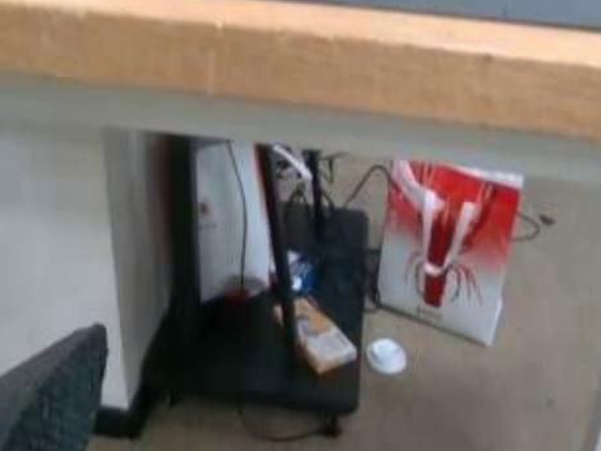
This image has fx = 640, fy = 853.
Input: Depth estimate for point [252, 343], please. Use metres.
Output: About 1.281 m
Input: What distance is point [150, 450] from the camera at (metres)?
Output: About 1.149 m
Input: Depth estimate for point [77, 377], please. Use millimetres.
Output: About 99 mm
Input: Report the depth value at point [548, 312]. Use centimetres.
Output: About 158.7 cm
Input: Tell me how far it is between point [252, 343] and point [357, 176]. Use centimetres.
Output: About 94.2 cm
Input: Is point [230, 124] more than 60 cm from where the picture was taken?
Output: No
